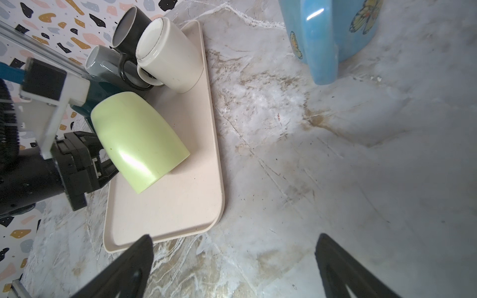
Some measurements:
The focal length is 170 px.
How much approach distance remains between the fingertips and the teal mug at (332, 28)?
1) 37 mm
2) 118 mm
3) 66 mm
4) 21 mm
3

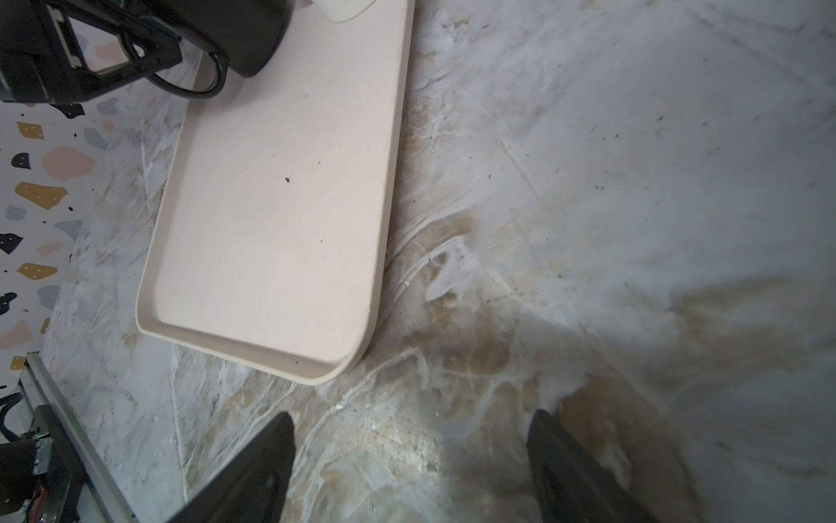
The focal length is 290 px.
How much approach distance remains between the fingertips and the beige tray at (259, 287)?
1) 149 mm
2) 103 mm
2

